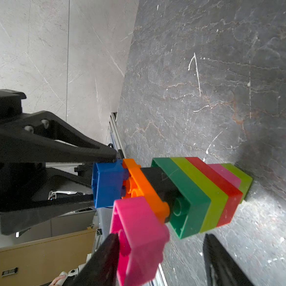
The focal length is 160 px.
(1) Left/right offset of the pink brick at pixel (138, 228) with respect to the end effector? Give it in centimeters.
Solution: 1.4 centimeters left
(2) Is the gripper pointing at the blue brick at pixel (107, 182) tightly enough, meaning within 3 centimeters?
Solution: no
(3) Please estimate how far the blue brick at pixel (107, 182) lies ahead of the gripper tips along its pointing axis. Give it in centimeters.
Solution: 4.1 centimeters
